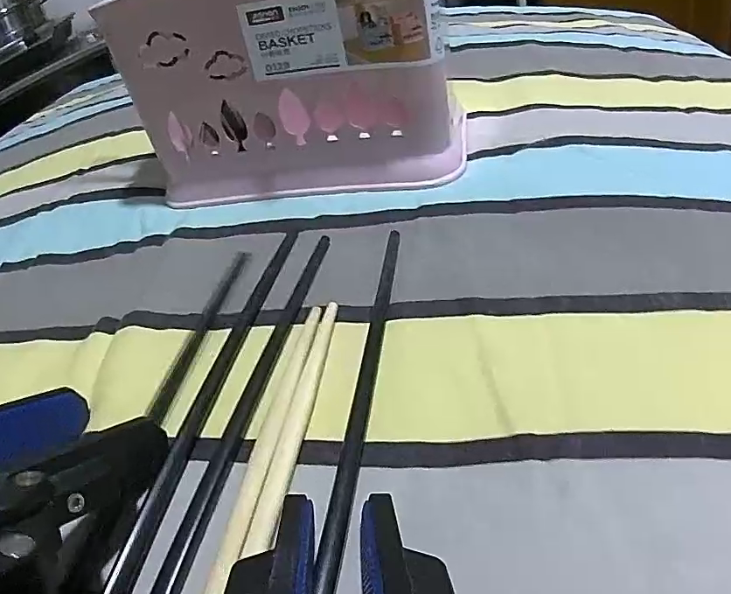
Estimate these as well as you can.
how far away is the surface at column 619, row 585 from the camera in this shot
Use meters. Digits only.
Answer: 0.096
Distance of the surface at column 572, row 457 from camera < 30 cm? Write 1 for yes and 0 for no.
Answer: 1
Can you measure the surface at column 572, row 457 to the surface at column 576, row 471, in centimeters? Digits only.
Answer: 0.4
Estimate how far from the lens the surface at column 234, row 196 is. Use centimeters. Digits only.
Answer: 24.3
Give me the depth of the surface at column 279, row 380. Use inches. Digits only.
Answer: 6.2
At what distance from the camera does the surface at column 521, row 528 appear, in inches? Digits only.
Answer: 4.4
